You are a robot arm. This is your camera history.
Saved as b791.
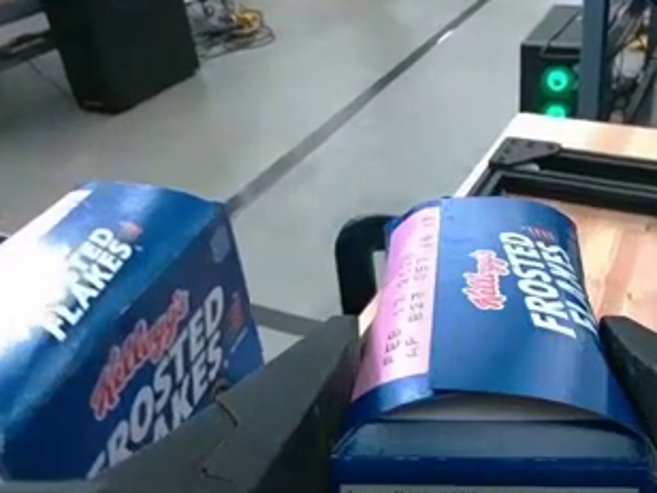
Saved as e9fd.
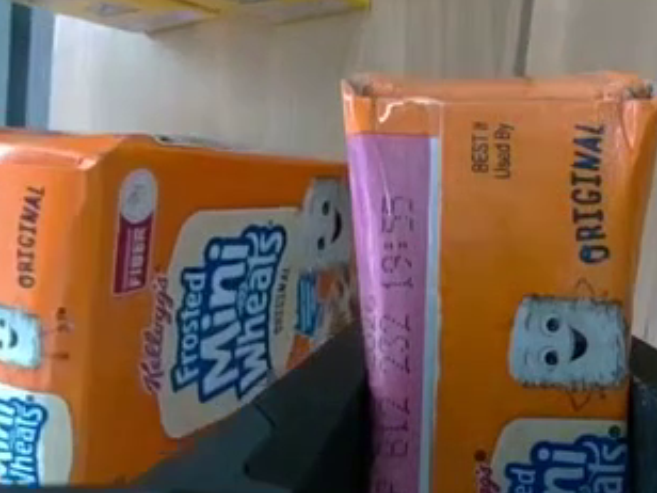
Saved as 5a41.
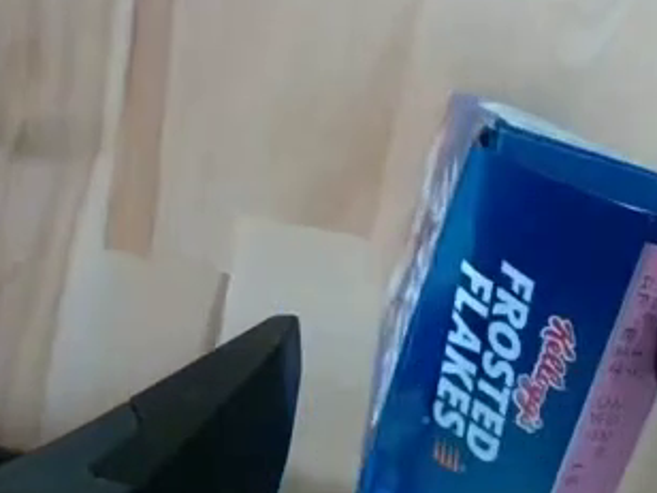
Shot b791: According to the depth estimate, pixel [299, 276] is eighty-four inches from the camera.
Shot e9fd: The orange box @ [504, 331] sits three inches from the camera.
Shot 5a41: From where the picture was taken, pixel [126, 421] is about three inches away.
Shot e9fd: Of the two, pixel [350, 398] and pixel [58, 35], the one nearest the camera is pixel [350, 398].
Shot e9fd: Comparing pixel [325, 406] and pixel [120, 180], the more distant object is pixel [120, 180].
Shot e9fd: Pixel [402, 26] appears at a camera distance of nine inches.
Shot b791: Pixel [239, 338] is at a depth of seven inches.
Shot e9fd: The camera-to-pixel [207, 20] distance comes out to ten inches.
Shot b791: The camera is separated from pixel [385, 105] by one hundred twenty-four inches.
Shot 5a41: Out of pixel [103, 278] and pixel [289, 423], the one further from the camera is pixel [103, 278].
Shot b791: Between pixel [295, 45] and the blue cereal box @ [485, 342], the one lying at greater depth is pixel [295, 45].
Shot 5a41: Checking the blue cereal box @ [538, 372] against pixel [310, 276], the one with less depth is the blue cereal box @ [538, 372].
